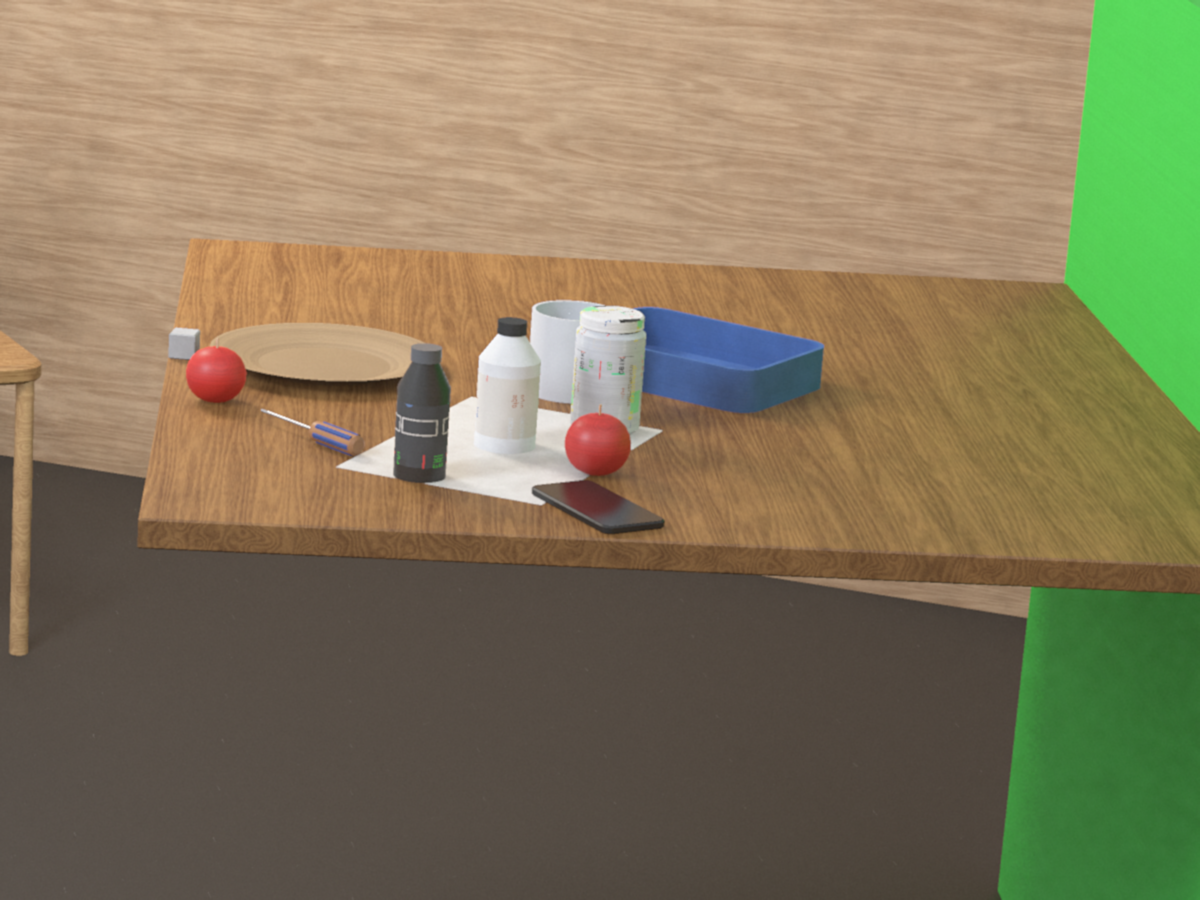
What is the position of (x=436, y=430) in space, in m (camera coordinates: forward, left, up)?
(3.289, 0.157, 0.019)

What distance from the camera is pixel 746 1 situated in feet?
18.501

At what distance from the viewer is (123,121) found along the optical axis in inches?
237.17

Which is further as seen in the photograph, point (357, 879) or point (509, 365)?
point (357, 879)

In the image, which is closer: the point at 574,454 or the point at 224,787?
the point at 574,454

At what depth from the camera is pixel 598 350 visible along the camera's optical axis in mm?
3473

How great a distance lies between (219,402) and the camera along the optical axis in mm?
3522

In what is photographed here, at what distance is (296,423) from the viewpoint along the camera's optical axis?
3.431 m

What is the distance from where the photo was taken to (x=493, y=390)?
3405 millimetres

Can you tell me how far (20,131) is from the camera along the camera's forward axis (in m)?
6.088

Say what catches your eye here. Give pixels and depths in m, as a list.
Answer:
- bottle [508, 391]: 3.402 m
- phone [598, 507]: 3.233 m

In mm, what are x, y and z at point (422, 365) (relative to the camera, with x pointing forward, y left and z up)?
(3280, 170, 81)

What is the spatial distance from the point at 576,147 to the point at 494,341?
2409mm

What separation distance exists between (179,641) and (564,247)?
3.309ft

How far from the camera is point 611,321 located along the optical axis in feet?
11.372

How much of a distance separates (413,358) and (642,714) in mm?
1964

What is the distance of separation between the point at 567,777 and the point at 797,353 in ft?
4.201

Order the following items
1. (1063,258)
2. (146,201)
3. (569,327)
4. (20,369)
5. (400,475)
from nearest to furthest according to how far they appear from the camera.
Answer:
1. (400,475)
2. (569,327)
3. (20,369)
4. (1063,258)
5. (146,201)
